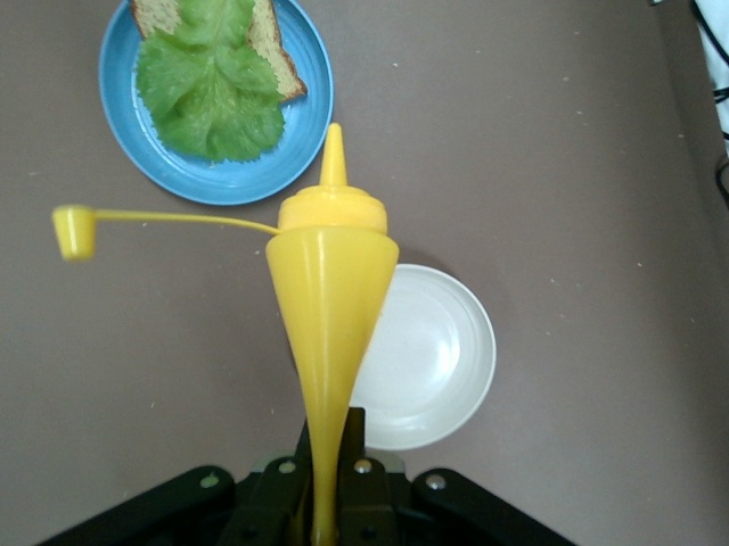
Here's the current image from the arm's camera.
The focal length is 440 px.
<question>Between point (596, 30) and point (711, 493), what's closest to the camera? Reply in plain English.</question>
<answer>Closer: point (596, 30)</answer>
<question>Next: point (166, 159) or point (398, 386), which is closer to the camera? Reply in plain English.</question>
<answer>Closer: point (166, 159)</answer>
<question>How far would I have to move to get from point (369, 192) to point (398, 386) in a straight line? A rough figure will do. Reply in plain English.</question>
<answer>They're about 203 millimetres apart.</answer>
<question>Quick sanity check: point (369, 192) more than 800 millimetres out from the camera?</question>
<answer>nope</answer>
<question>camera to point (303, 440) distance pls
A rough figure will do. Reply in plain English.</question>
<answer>I'd say 135 millimetres.</answer>
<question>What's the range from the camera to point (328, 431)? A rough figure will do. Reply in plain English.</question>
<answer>Estimated at 126 millimetres.</answer>
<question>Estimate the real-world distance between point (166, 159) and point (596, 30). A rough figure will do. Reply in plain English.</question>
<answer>About 418 millimetres.</answer>
